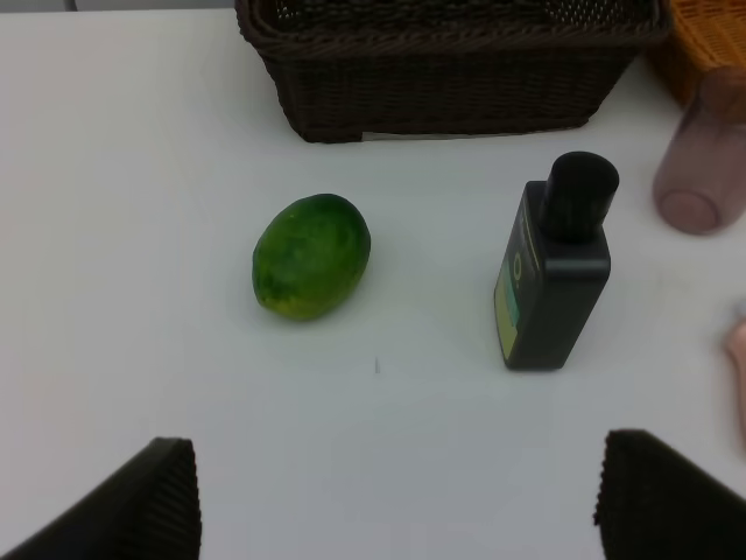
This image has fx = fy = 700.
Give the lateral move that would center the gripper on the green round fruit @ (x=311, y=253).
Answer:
Compared with the fingertips, the green round fruit @ (x=311, y=253) sits off to the side by 4 centimeters to the left.
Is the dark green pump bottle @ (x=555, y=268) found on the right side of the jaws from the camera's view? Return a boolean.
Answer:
true
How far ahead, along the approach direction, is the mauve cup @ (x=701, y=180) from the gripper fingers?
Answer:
Depth-wise, along the approach, the mauve cup @ (x=701, y=180) lies in front of the fingers by 35 centimeters.
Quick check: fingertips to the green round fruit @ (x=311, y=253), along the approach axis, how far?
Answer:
Depth-wise, along the approach, the green round fruit @ (x=311, y=253) lies in front of the fingers by 27 centimeters.
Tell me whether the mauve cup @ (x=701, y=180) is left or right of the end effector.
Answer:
In this image, the mauve cup @ (x=701, y=180) sits on the gripper's right.
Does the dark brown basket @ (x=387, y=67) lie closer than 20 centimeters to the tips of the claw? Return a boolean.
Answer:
false
